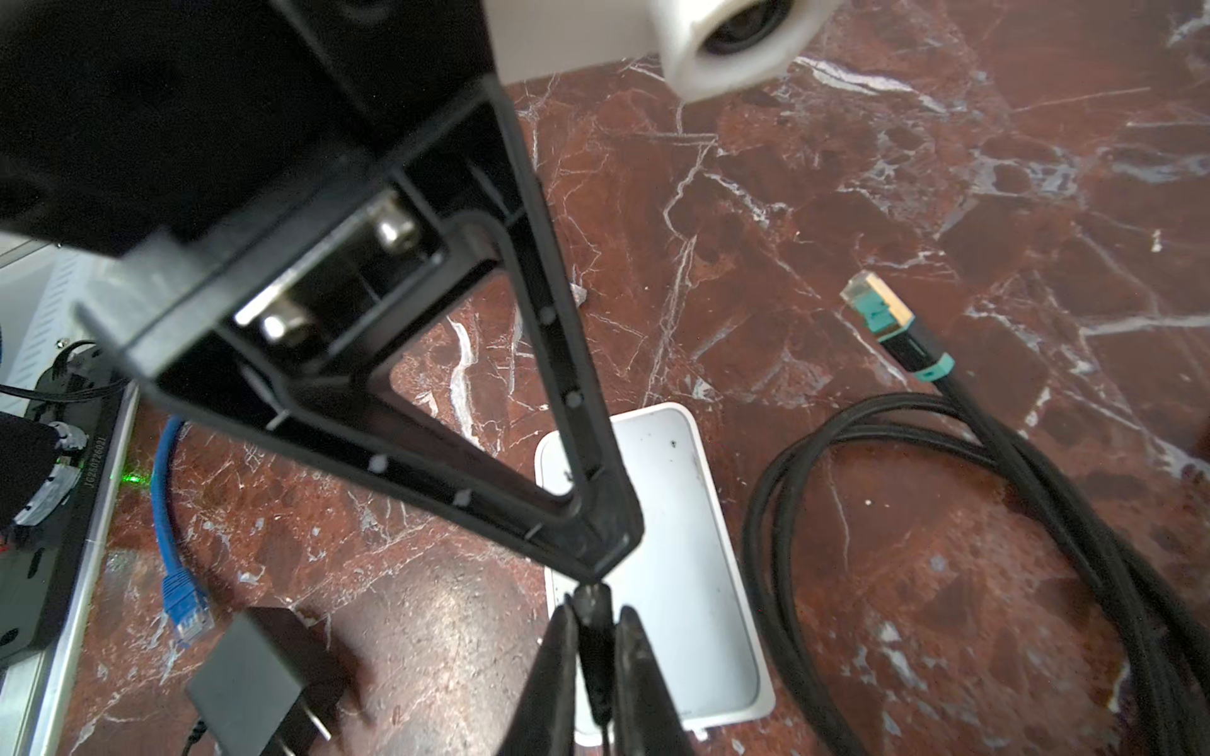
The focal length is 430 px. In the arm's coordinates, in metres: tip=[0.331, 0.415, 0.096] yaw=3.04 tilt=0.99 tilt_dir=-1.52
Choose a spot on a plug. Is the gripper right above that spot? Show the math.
Plug: pixel (593, 629)
Where the gripper would land: (633, 629)
Gap right in the picture ≈ 0.004 m
Gap up in the picture ≈ -0.001 m
Picture right, in the arm's axes = (cos(yaw), sin(yaw)) = (cos(3.04), sin(3.04)) = (-0.995, 0.101)
Picture up, in the arm's axes = (-sin(yaw), cos(yaw)) = (-0.101, -0.995)
Move = gap right · picture right + gap up · picture up = 0.004 · (-0.995, 0.101) + (-0.001) · (-0.101, -0.995) = (-0.004, 0.001) m
Target = tip + move = (0.331, 0.415) + (-0.004, 0.001) = (0.327, 0.416) m
Length of the move = √((-0.004)² + 0.001²) = 0.004 m
Lined up (within 0.02 m)? 0.004 < 0.02, so yes
